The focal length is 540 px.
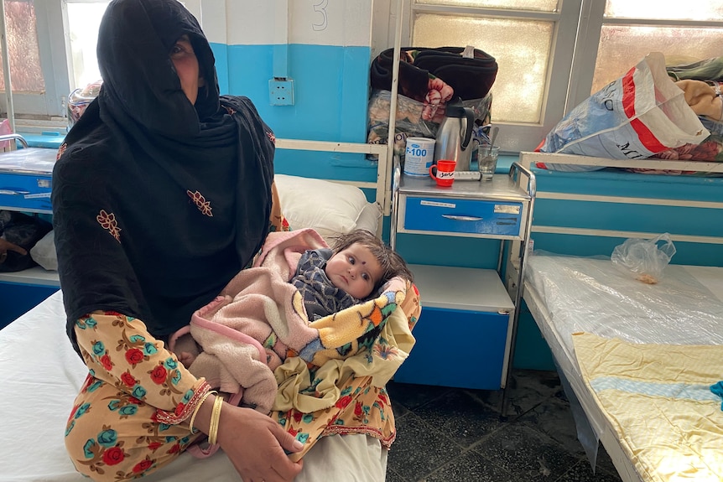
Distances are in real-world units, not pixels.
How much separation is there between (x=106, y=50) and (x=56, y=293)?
999 millimetres

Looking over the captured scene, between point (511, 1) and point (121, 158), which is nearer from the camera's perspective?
point (121, 158)

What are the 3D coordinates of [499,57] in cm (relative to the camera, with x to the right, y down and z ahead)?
(66, -88, 258)

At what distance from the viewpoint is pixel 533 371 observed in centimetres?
260

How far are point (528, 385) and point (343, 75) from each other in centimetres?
162

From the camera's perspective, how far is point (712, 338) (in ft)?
5.52

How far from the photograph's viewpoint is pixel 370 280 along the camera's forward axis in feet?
4.83

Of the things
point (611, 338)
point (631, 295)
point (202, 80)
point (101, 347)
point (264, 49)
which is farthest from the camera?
point (264, 49)

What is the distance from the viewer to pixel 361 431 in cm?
120

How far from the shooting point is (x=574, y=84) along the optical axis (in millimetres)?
2553

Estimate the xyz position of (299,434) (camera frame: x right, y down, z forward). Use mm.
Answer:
(-125, 391, 1090)

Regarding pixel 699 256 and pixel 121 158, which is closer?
pixel 121 158

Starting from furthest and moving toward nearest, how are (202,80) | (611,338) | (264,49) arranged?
(264,49), (611,338), (202,80)

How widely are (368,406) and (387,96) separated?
4.90 ft

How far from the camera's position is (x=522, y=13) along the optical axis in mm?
2469

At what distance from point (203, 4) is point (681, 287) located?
88.9 inches

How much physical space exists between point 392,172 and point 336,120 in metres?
0.34

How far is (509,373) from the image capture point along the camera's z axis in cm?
218

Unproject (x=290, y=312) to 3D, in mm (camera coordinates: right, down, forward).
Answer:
(-161, 162, 1225)

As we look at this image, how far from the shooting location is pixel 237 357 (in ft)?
3.67

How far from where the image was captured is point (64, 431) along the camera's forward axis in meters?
1.15

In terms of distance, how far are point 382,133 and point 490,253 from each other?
77 centimetres
